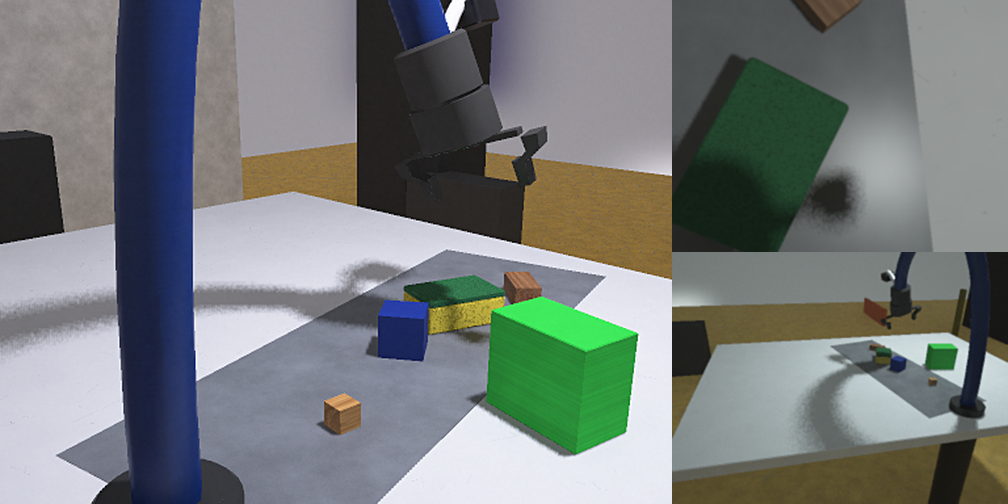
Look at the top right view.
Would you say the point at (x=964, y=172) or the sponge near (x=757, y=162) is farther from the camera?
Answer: the point at (x=964, y=172)
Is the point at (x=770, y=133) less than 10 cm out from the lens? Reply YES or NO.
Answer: NO
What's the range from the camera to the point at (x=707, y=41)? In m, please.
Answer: 0.278 m
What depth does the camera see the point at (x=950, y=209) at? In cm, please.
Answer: 30.0 cm
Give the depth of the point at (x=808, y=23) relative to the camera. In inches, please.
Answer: 11.3 in
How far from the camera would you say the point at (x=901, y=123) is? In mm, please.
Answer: 295 mm
